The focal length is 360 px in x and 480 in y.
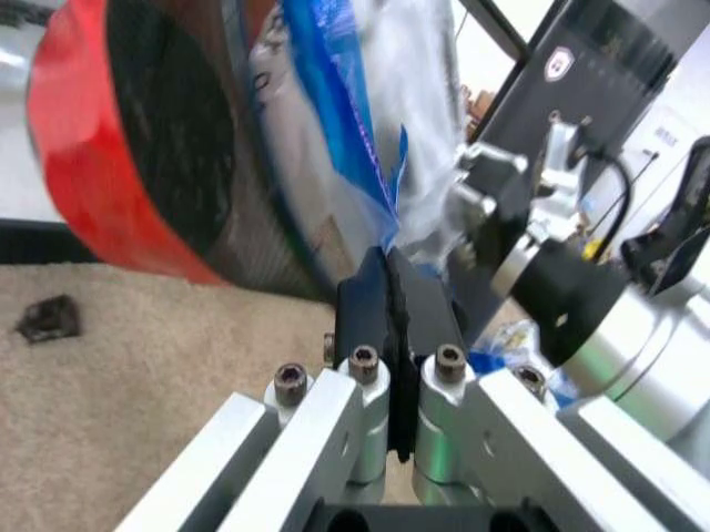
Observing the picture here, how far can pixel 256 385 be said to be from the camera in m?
0.568

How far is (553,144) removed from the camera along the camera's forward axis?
26.5 centimetres

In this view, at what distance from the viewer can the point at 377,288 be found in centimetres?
11.3

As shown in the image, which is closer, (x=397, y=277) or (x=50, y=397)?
(x=397, y=277)

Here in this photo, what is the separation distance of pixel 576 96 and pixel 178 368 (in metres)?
0.716

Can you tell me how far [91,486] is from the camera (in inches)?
14.80

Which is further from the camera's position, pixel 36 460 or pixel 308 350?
pixel 308 350

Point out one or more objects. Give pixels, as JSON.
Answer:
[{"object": "bag", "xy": [378, 188]}]

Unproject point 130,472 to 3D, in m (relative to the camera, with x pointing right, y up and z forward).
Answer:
(-0.251, -0.172, 0.402)

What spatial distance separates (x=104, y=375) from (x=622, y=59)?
83.0 cm

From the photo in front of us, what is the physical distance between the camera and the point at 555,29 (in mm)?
627

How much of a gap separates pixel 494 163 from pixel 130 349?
0.479 metres

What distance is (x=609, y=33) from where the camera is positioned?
57.9 cm

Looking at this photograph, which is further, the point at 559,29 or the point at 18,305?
the point at 559,29

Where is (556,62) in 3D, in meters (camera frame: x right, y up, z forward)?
(0.355, 0.270, 0.626)

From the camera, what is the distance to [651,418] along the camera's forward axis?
216mm

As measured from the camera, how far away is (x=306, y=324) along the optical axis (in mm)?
721

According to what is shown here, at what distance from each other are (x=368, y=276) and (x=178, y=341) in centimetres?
49.4
